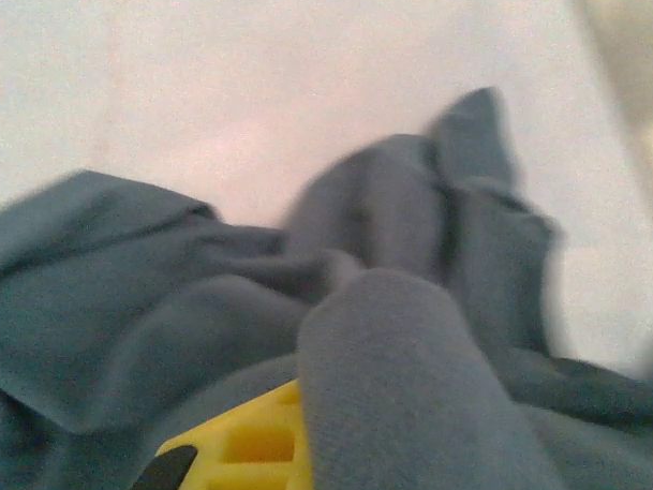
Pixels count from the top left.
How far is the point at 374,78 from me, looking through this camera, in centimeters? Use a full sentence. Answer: Along the camera's viewing axis, the point at 374,78 is 31.0 centimeters out.
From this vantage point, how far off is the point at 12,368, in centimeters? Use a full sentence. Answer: The distance from the camera to the point at 12,368 is 17.6 centimeters.
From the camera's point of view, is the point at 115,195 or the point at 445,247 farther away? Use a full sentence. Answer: Given the point at 445,247 and the point at 115,195, the farther one from the lens is the point at 445,247.
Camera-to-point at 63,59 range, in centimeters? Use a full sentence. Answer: The estimated depth of the point at 63,59 from the camera is 21.4 centimeters.
